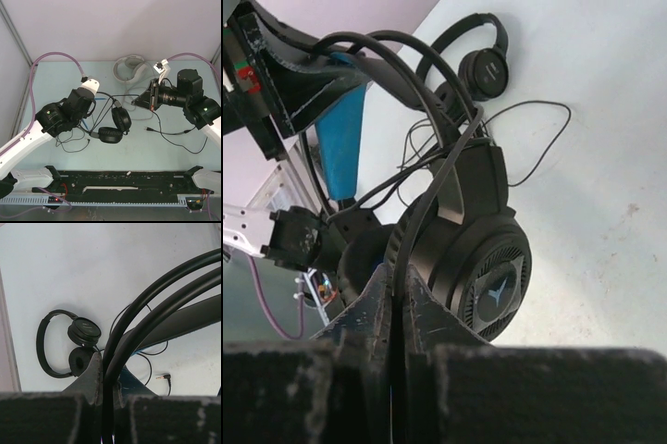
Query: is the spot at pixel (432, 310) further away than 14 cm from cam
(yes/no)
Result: no
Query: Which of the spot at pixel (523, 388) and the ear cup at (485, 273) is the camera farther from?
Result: the ear cup at (485, 273)
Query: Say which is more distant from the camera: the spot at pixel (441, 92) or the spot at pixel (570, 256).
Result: the spot at pixel (441, 92)
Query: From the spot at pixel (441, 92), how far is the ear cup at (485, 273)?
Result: approx. 42.5 cm
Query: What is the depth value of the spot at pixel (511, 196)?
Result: approx. 52.3 cm
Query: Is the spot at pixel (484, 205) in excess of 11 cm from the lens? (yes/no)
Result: yes
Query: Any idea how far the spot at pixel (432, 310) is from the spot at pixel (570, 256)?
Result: approx. 39.4 cm
